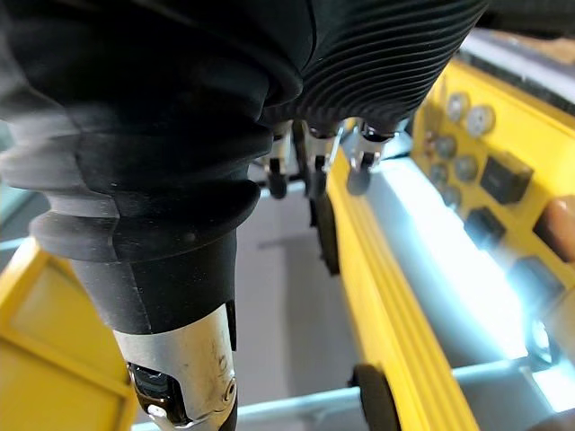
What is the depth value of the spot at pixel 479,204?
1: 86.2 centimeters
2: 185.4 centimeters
1
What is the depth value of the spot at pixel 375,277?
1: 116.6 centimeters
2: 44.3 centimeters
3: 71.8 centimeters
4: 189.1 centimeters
2
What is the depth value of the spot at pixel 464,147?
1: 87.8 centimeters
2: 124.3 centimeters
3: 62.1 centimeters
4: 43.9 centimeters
1
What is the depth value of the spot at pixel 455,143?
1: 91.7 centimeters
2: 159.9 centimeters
1
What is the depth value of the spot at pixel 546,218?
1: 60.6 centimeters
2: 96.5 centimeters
1
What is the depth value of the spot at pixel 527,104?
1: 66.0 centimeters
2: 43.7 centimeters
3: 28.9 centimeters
1
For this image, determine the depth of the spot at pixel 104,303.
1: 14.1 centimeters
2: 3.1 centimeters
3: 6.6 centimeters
3
